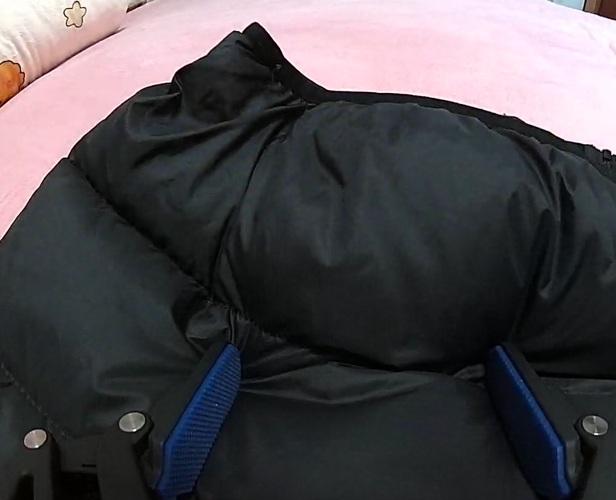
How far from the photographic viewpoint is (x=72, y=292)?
0.365ft

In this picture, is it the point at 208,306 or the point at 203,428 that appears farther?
the point at 208,306

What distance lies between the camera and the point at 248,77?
5.69 inches

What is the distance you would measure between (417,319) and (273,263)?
0.148 ft

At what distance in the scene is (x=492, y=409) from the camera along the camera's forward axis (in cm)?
8.6

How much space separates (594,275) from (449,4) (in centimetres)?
81.1

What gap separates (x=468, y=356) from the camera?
0.331 feet

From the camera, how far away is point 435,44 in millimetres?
440

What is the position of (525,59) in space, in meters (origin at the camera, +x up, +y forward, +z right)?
(0.270, 0.410, 0.294)

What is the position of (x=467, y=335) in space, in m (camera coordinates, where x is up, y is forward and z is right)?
(-0.025, 0.099, 0.045)

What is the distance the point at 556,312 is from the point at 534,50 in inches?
21.78

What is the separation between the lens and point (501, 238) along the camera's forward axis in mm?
95

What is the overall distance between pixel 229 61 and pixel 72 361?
0.127 m

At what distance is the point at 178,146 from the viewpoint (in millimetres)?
131

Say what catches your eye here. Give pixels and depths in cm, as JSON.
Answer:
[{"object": "pink bed", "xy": [421, 20], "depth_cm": 53.3}, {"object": "black puffer jacket", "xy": [372, 227], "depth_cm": 10.5}]

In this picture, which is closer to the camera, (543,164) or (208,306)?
(543,164)

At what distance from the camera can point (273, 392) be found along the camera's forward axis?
0.353ft

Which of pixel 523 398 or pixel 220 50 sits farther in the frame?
pixel 220 50
